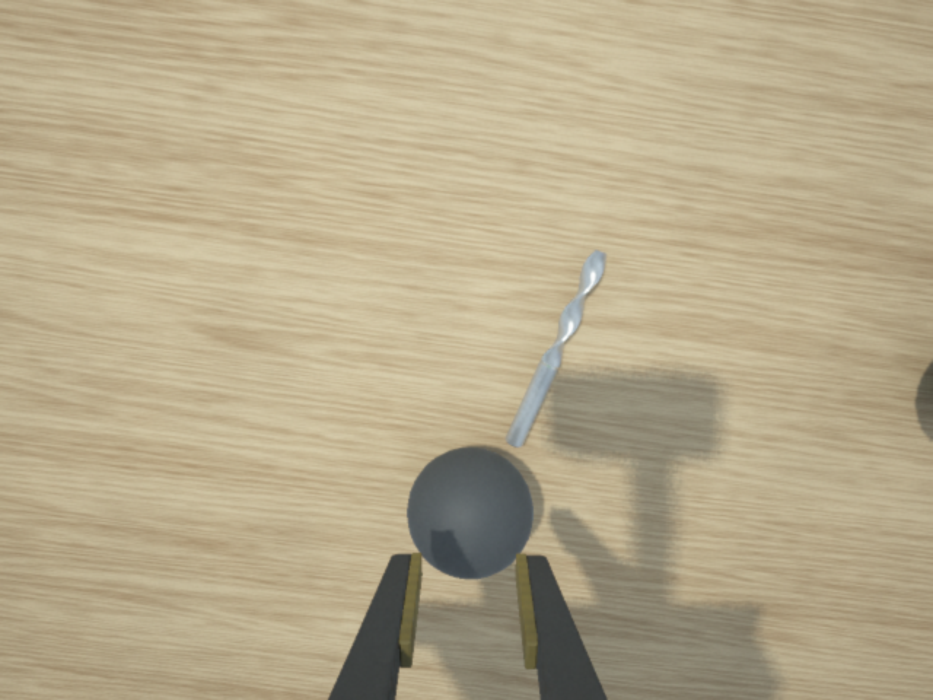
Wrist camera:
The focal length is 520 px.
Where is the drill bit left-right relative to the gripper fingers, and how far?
Right: 0.028 m
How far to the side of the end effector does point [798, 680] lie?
Right: 0.146 m
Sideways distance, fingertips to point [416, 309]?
Left: 0.018 m
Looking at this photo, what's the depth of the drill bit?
~0.175 m
